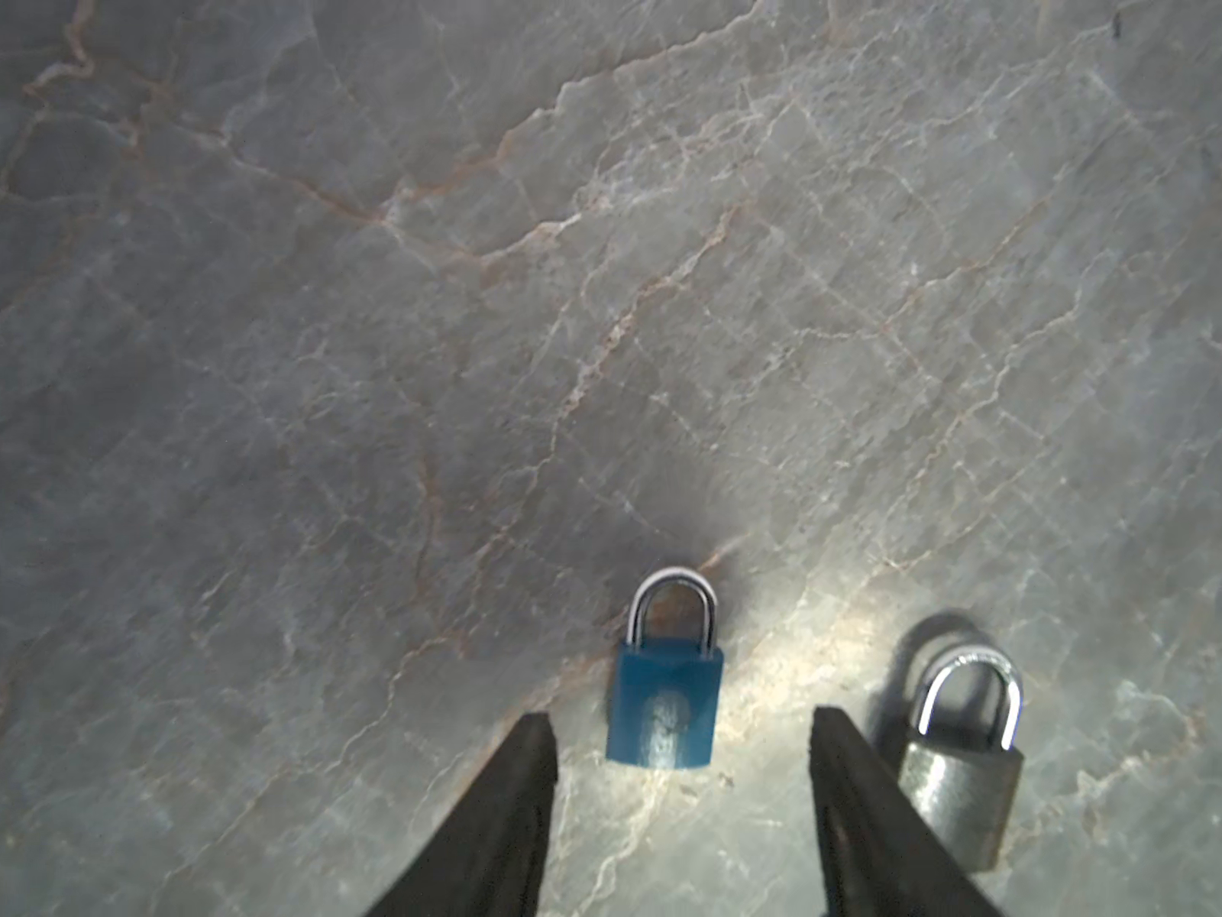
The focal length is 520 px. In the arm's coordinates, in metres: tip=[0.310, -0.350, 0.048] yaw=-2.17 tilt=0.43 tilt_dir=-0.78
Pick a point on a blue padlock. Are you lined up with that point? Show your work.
Blue padlock: pixel (667, 676)
Spot straight below the gripper: (661, 690)
Error right in the image ≈ 0.002 m
Error up in the image ≈ 0.003 m
Image right, in the arm's axes = (cos(yaw), sin(yaw)) = (cos(-2.17), sin(-2.17)) = (-0.564, -0.826)
Image up, in the arm's axes = (-sin(yaw), cos(yaw)) = (0.826, -0.564)
Move = error right × image right + error up × image up = 0.002 × (-0.564, -0.826) + 0.003 × (0.826, -0.564) = (0.001, -0.003) m
New position = tip + move = (0.310, -0.350) + (0.001, -0.003) = (0.311, -0.353) m
Distance to move = √(0.001² + (-0.003)²) = 0.003 m
Lined up (within 0.02 m)? 0.003 < 0.02, so yes
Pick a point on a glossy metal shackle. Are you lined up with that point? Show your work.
Glossy metal shackle: pixel (677, 575)
Spot straight below the gripper: (661, 690)
Error right in the image ≈ 0.004 m
Error up in the image ≈ 0.022 m
Image right, in the arm's axes = (cos(yaw), sin(yaw)) = (cos(-2.17), sin(-2.17)) = (-0.564, -0.826)
Image up, in the arm's axes = (-sin(yaw), cos(yaw)) = (0.826, -0.564)
Move = error right × image right + error up × image up = 0.004 × (-0.564, -0.826) + 0.022 × (0.826, -0.564) = (0.016, -0.016) m
New position = tip + move = (0.310, -0.350) + (0.016, -0.016) = (0.326, -0.366) m
Distance to move = √(0.016² + (-0.016)²) = 0.023 m
Lined up (within 0.02 m)? 0.023 ≥ 0.02, so no
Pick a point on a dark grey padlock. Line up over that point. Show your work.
Dark grey padlock: pixel (958, 775)
Spot straight below the gripper: (661, 690)
Error right in the image ≈ 0.070 m
Error up in the image ≈ -0.021 m
Image right, in the arm's axes = (cos(yaw), sin(yaw)) = (cos(-2.17), sin(-2.17)) = (-0.564, -0.826)
Image up, in the arm's axes = (-sin(yaw), cos(yaw)) = (0.826, -0.564)
Move = error right × image right + error up × image up = 0.070 × (-0.564, -0.826) + (-0.021) × (0.826, -0.564) = (-0.057, -0.046) m
New position = tip + move = (0.310, -0.350) + (-0.057, -0.046) = (0.253, -0.396) m
Distance to move = √((-0.057)² + (-0.046)²) = 0.073 m
Lined up before the move (within 0.02 m)? 0.073 ≥ 0.02, so no
